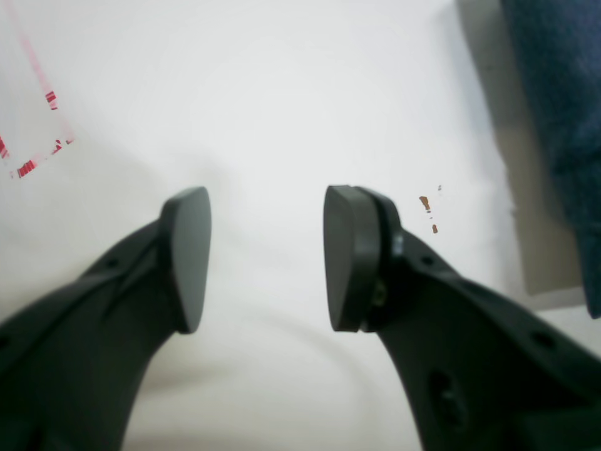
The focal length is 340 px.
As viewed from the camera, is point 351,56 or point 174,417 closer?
point 351,56

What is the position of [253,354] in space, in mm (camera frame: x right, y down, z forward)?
(-36, 99, 258)

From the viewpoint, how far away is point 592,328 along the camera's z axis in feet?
0.631

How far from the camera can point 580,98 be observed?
0.162m

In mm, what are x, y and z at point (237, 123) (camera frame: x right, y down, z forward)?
(-44, -71, 235)

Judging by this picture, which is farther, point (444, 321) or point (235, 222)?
point (235, 222)

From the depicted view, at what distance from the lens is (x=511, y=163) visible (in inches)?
7.56

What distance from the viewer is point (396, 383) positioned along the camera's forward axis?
22.8cm

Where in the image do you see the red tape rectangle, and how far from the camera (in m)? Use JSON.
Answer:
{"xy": [7, 94], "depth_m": 0.280}

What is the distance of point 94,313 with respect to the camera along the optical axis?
0.066 meters

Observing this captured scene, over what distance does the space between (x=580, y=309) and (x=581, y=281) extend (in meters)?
0.016

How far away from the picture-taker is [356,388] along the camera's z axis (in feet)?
0.779

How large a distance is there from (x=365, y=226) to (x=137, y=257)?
58 mm

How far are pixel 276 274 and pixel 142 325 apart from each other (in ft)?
0.534

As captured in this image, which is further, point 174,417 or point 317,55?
point 174,417

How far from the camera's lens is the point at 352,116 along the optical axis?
213 mm

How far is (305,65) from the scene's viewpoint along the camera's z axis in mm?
216

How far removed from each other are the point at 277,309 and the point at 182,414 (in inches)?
5.61
